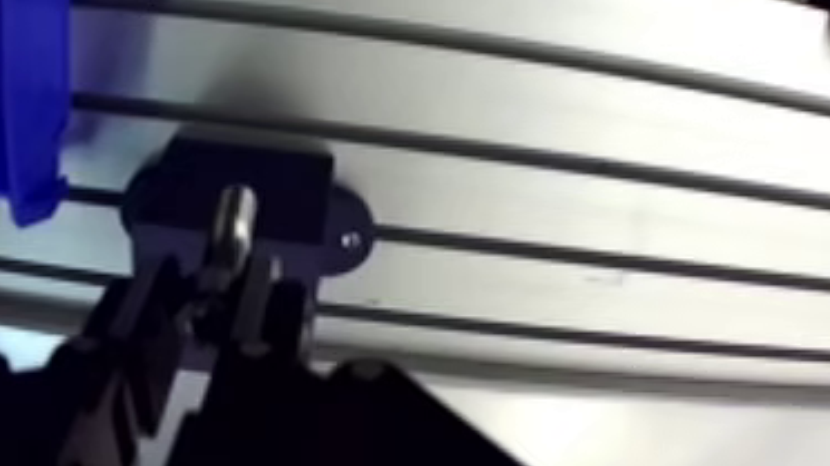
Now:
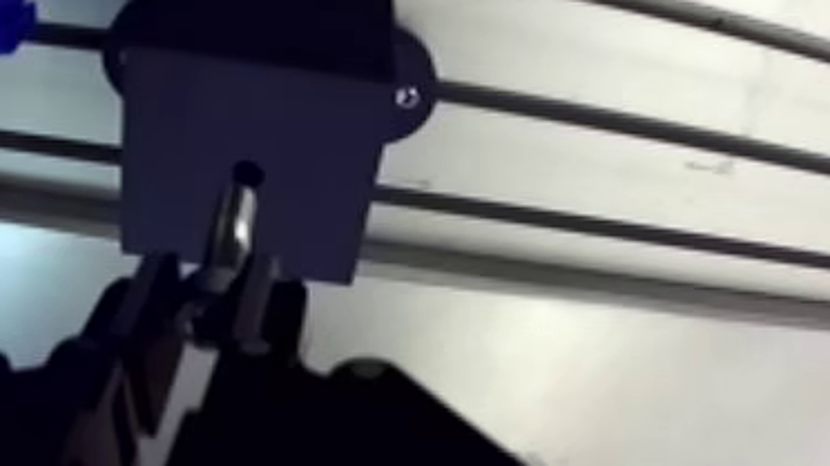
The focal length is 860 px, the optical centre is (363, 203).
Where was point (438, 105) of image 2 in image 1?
[377, 244]
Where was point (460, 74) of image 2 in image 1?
[393, 219]
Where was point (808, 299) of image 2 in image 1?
[717, 381]
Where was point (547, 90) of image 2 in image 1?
[465, 229]
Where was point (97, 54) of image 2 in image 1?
[115, 210]
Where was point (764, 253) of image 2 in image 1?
[670, 345]
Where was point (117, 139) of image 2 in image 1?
[134, 272]
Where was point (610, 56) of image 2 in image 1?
[513, 200]
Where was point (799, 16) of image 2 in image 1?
[672, 157]
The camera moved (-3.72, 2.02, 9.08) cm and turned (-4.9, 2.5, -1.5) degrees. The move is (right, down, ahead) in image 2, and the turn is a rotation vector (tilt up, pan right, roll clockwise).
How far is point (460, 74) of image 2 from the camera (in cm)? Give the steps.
In image 1: (393, 219)
Lens distortion: small
With the camera's turn undone = (393, 219) rotated by (4.9, -2.5, 1.5) degrees = (356, 146)
Shift in x = 356 - 460 = -104 px
Pixels from centre = 356 - 363 = -7 px
Depth = (focal length * move right - pixels from centre * move ahead) / shift = (860 * (-3.72) - (-7) * 9.08) / (-104) = (-3199.2 - (-63.56)) / (-104) = -3135.64 / (-104) = 30.2 cm
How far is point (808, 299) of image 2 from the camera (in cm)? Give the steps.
In image 1: (717, 381)
Lens distortion: too large to triangulate
Estimated depth ≈ 37.4 cm
